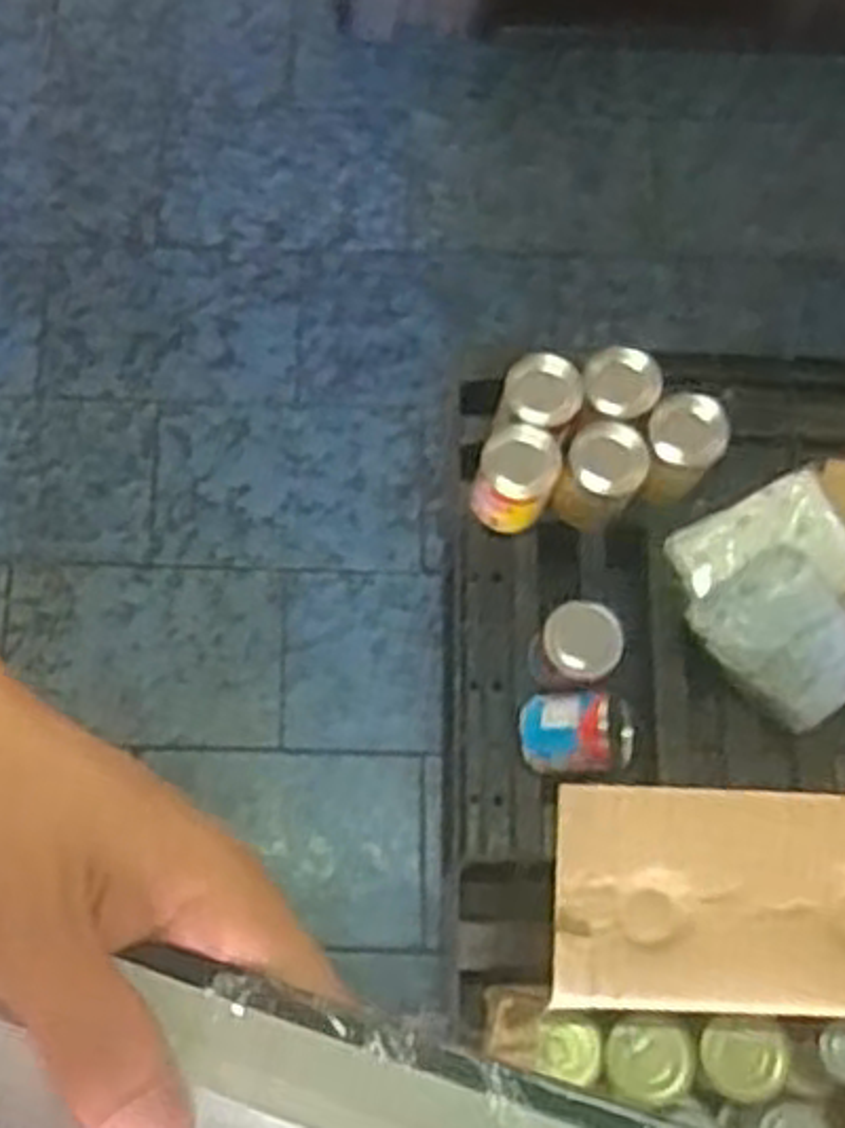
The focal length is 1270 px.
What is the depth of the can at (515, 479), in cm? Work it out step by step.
Endpoints: (531, 425), (495, 533)
Real size: about 11.2 cm
Size in the image = sqrt((531 - 495)^2 + (533 - 425)^2) = 114 px
Distance from the camera = focal length * real size / size in the image = 1270 * 11.2 / 114 = 124.8 cm
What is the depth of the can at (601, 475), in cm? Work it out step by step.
Endpoints: (618, 421), (586, 531)
Real size: about 11.1 cm
Size in the image = sqrt((618 - 586)^2 + (531 - 421)^2) = 115 px
Distance from the camera = focal length * real size / size in the image = 1270 * 11.1 / 115 = 122.6 cm
